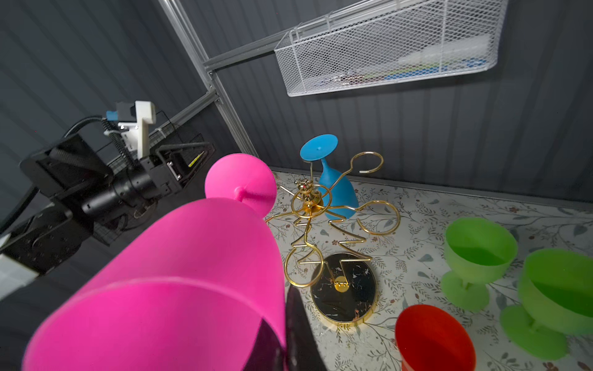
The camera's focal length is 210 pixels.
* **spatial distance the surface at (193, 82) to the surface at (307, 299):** 80.2 cm
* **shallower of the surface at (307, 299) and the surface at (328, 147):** the surface at (328, 147)
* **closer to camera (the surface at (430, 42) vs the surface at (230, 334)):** the surface at (230, 334)
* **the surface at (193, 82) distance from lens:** 79.8 cm
